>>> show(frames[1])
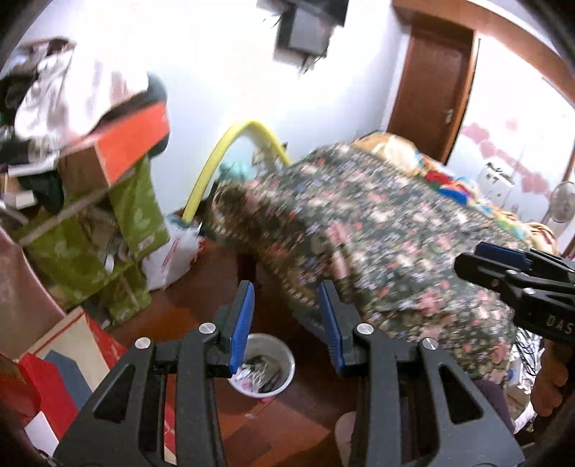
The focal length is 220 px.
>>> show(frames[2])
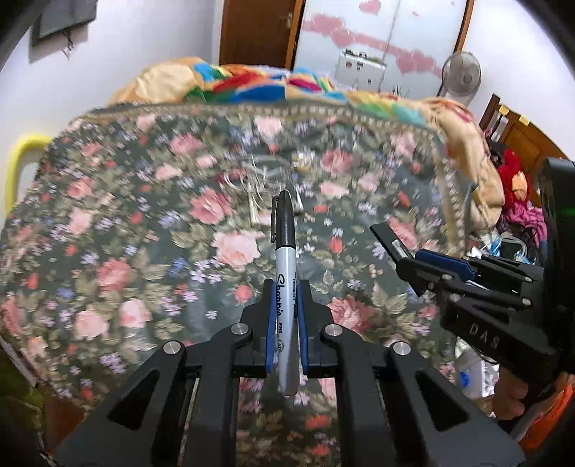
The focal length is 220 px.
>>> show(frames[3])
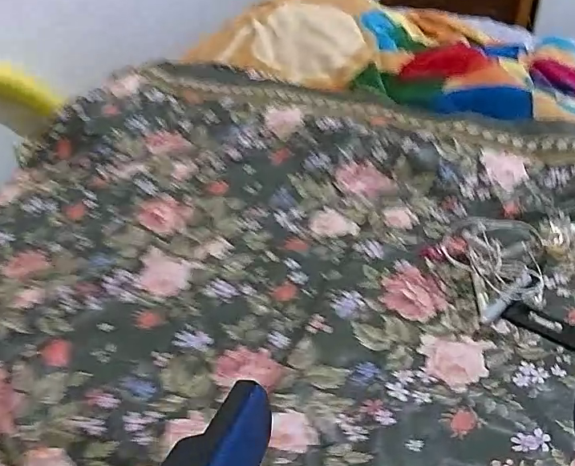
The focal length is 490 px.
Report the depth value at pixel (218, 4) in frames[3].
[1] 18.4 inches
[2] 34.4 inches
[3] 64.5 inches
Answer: 3
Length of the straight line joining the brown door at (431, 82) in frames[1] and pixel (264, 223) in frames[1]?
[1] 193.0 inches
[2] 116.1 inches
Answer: 2
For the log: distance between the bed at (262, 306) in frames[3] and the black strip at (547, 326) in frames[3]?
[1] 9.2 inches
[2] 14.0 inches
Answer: 1
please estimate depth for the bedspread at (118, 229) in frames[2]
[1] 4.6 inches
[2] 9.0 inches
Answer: 2
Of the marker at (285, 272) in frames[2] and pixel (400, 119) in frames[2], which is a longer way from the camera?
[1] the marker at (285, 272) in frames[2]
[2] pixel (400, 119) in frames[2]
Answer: 2
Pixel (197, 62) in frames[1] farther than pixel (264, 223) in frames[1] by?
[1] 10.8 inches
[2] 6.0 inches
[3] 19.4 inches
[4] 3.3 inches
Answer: 2
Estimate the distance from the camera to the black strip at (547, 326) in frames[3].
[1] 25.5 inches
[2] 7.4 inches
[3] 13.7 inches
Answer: 3
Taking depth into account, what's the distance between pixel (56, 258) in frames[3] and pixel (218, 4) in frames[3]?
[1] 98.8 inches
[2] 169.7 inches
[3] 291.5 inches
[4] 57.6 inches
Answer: 4
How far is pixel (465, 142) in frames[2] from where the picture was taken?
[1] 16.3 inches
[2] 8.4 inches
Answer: 1
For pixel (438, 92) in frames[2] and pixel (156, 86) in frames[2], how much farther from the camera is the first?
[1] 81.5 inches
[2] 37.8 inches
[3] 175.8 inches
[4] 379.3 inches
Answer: 2
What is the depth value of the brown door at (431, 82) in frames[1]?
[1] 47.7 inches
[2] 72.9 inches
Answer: 2
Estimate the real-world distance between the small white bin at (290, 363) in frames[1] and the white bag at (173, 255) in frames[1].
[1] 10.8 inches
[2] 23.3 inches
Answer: 2
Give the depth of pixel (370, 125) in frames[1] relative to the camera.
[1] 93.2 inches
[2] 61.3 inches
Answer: 1
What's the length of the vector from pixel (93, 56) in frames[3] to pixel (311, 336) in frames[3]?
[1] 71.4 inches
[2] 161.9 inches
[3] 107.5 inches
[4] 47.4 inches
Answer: 4
